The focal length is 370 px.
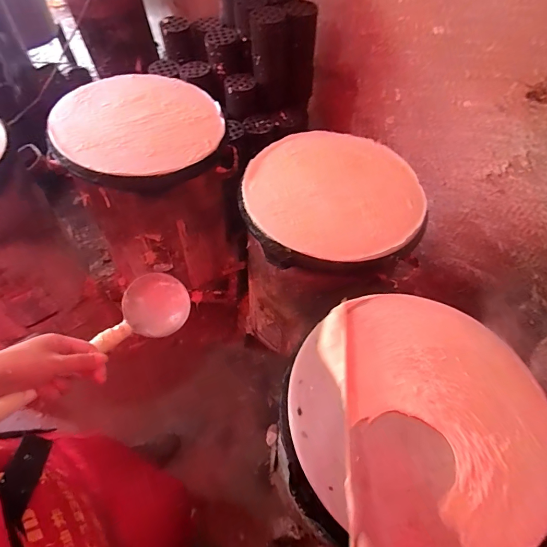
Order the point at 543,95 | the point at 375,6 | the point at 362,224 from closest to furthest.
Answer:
the point at 362,224
the point at 543,95
the point at 375,6

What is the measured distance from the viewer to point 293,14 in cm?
106.2

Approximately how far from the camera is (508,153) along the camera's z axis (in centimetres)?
99.5

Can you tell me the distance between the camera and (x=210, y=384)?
139.7cm

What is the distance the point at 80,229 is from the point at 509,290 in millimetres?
1733

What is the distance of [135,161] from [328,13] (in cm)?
93.0

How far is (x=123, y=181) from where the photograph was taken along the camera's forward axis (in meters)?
0.76

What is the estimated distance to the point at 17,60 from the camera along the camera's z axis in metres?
0.92

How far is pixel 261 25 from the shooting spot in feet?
3.46

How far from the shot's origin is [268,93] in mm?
1181

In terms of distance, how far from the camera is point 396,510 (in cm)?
45.3

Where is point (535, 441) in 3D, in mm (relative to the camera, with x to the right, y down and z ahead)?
(359, 230, 501)

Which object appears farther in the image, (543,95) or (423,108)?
(423,108)

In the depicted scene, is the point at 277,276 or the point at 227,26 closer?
the point at 277,276

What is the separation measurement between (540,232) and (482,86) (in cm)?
43.1

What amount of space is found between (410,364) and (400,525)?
21.1cm

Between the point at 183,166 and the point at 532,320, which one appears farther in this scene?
the point at 532,320

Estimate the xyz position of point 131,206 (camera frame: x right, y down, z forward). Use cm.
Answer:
(-33.7, -15.8, 86.7)

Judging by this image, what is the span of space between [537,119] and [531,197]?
0.21 metres

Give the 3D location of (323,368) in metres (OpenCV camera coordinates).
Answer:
(0.075, 0.142, 0.549)

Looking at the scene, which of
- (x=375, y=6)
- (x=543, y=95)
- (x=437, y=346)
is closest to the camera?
(x=437, y=346)

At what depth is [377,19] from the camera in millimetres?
1123

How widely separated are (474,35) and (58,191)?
5.623ft
